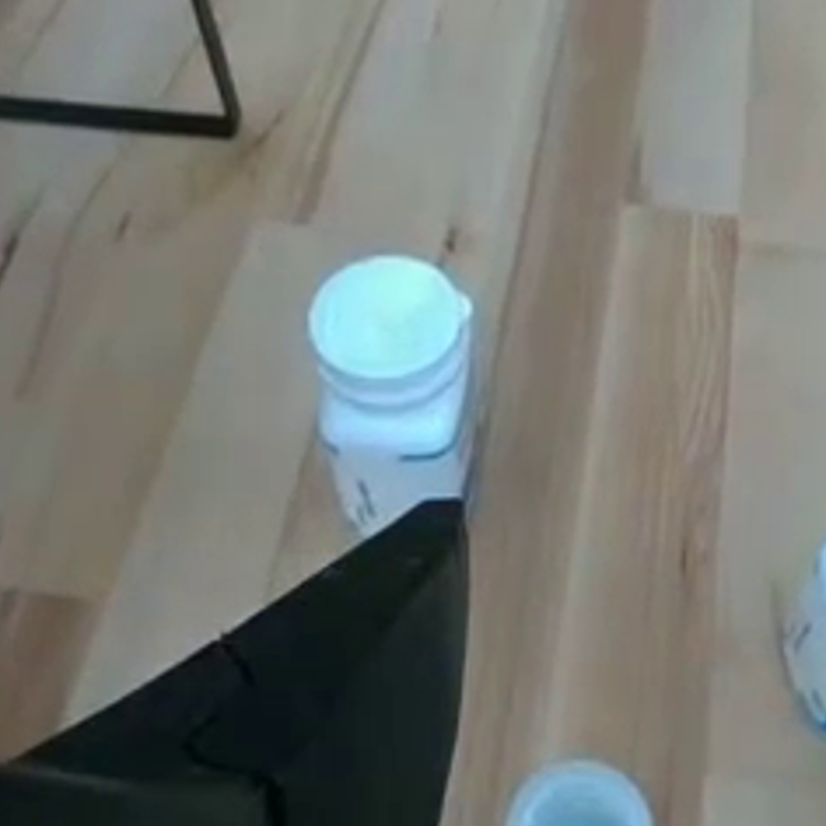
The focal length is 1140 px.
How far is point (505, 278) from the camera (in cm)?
40.1
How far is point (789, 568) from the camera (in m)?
0.34
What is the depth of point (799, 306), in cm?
39.9
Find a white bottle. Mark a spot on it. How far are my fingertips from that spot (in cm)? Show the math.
Where the fingertips would meet: pixel (685, 551), depth ≈ 11.0 cm
White bottle: pixel (386, 320), depth ≈ 28.5 cm
Ahead = object depth − fingertip depth = 28.5 − 11.0 = 17.5 cm
Right of the fingertips ≈ -5.9 cm
Down from the fingertips ≈ -2.7 cm
Straight-line distance = √(ahead² + right² + down²) = √(17.5² + (-5.9)² + (-2.7)²) = 18.7 cm
